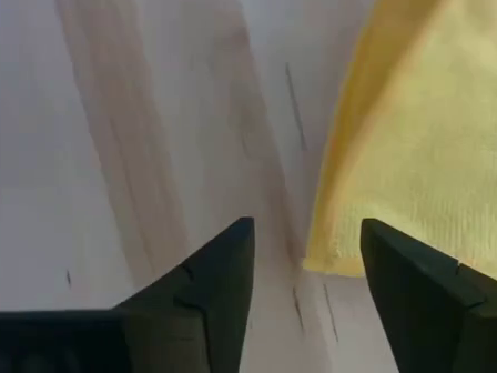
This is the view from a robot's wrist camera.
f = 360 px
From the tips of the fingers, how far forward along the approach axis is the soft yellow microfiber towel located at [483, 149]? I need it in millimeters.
32mm
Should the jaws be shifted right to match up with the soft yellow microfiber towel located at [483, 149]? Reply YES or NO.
YES
